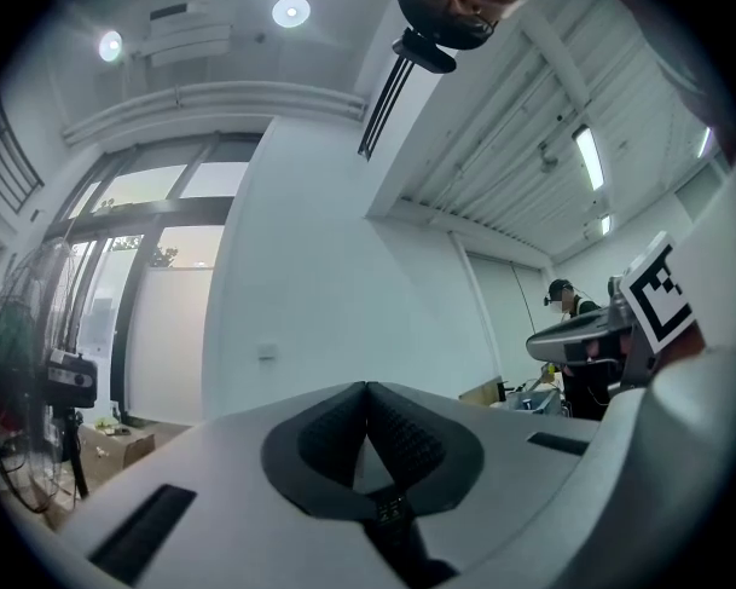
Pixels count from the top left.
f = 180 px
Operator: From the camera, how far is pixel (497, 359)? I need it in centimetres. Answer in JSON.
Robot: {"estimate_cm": 165.4}
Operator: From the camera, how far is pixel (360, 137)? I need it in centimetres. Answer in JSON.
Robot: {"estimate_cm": 260.8}
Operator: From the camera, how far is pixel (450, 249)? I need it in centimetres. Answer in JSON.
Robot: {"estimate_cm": 211.0}
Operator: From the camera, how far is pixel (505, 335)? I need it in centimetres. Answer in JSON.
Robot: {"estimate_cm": 215.4}
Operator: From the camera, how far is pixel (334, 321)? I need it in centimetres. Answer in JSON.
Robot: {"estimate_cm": 127.4}
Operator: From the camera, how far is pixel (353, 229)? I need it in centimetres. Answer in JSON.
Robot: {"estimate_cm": 166.9}
